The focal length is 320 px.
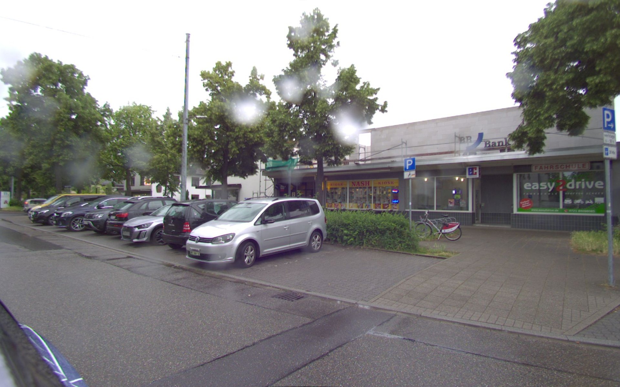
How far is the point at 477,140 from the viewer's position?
17001mm

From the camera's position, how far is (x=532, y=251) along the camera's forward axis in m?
9.52

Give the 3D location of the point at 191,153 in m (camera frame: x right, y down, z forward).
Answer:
(-7.96, -2.63, 22.47)

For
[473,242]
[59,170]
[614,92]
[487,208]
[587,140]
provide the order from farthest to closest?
1. [59,170]
2. [487,208]
3. [587,140]
4. [473,242]
5. [614,92]

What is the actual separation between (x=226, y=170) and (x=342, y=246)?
49.0 ft

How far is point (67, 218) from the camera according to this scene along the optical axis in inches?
609

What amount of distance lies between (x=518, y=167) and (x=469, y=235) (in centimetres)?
597

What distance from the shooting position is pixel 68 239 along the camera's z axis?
13366 millimetres

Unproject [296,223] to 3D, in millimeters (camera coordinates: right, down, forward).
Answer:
(-237, 829, 8849)

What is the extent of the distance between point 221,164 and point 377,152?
37.5 feet

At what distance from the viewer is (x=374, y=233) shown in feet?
34.3

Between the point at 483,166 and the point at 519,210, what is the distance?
2.85 m

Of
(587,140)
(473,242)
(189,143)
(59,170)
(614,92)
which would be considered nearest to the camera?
(614,92)

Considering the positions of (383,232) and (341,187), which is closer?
(383,232)

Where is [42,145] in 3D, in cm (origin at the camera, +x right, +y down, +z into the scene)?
(-2255, -390, 2769)

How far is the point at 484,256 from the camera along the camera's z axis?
8.84 metres

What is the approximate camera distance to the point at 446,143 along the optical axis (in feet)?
61.3

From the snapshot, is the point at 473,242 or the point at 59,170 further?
the point at 59,170

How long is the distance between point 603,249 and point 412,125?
40.7 ft

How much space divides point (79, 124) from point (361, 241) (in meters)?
26.6

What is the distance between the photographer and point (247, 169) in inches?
973

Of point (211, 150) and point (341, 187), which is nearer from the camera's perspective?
point (211, 150)

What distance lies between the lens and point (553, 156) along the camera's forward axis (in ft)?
50.1
